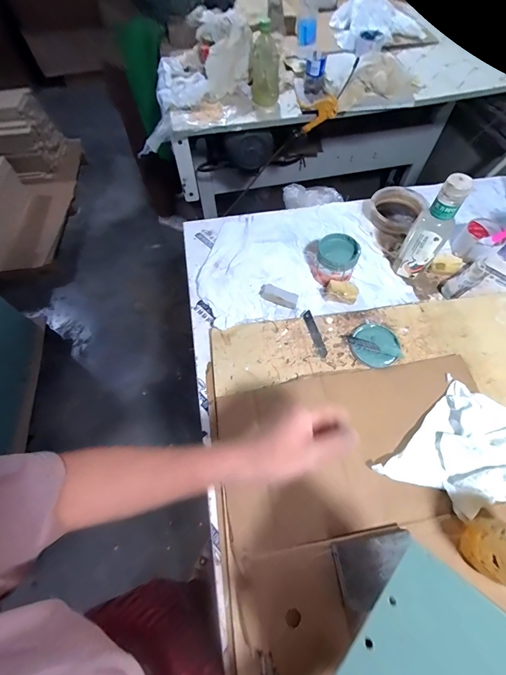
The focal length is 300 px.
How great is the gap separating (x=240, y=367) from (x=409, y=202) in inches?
23.01

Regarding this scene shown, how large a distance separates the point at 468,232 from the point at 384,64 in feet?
2.011

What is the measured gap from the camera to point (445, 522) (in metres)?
0.419

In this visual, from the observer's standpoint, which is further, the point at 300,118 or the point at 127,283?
the point at 127,283

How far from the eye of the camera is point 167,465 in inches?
12.36

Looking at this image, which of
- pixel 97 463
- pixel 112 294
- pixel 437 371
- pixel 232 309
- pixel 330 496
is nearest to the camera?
pixel 97 463

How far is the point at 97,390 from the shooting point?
1518mm

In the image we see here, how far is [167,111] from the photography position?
37.73 inches

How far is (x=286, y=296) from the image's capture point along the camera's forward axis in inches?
23.35

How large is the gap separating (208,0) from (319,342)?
127.1cm

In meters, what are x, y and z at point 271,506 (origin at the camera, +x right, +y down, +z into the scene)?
(0.027, 0.245, 0.440)

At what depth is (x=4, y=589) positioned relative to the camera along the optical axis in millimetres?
219

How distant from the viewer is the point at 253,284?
0.623m

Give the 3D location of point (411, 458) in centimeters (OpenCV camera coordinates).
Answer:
(23.0, 17.6, 44.1)

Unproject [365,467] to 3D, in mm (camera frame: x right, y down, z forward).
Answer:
(164, 190, 444)

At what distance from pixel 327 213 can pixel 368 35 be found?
0.776 metres

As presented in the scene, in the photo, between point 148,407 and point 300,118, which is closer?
point 300,118

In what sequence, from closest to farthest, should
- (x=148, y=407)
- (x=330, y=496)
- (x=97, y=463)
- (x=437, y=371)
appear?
(x=97, y=463) → (x=330, y=496) → (x=437, y=371) → (x=148, y=407)

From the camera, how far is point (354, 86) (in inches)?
35.06

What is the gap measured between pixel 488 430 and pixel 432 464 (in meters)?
0.099

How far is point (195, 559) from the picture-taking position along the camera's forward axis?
1.104 meters

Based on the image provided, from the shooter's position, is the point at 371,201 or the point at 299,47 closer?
the point at 371,201

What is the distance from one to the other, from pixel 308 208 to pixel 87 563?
54.25 inches
